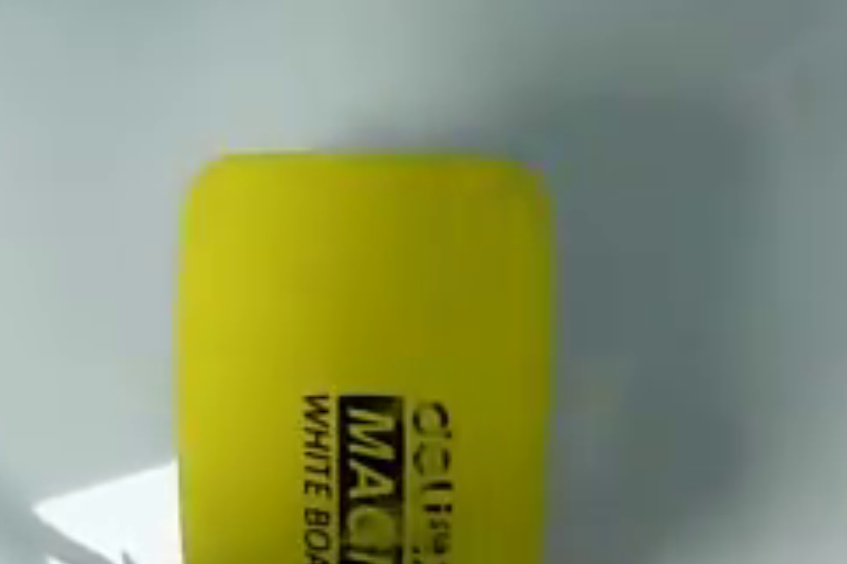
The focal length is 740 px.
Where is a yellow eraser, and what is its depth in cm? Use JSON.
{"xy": [365, 296], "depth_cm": 8.5}
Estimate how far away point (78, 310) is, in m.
0.15
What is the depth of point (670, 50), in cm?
14.5
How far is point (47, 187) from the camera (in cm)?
14.5
